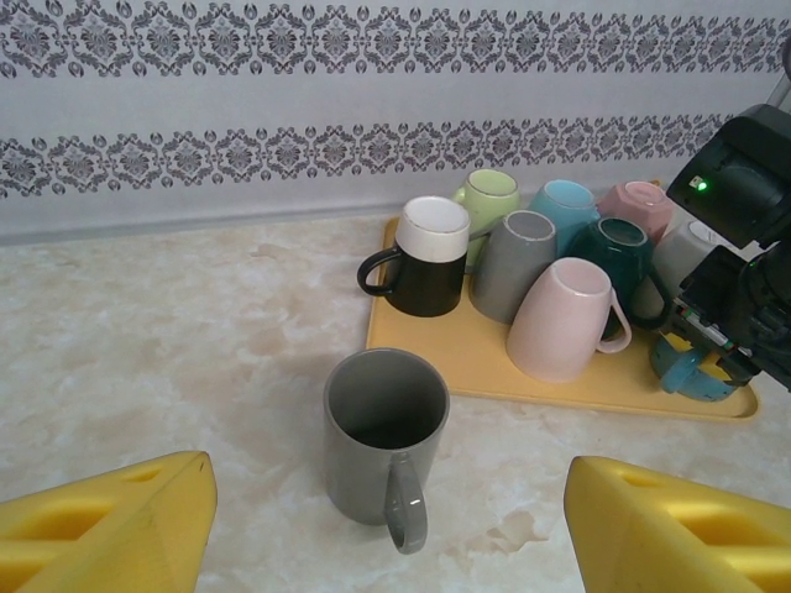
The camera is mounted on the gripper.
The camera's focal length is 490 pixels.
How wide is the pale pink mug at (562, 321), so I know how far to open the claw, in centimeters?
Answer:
11.4cm
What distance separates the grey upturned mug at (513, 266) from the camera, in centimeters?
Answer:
47.7cm
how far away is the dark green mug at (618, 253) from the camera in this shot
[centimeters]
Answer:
45.2cm
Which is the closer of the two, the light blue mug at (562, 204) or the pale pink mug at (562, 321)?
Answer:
The pale pink mug
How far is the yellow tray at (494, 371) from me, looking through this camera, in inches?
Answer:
18.6in
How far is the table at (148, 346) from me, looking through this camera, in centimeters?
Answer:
46.4cm
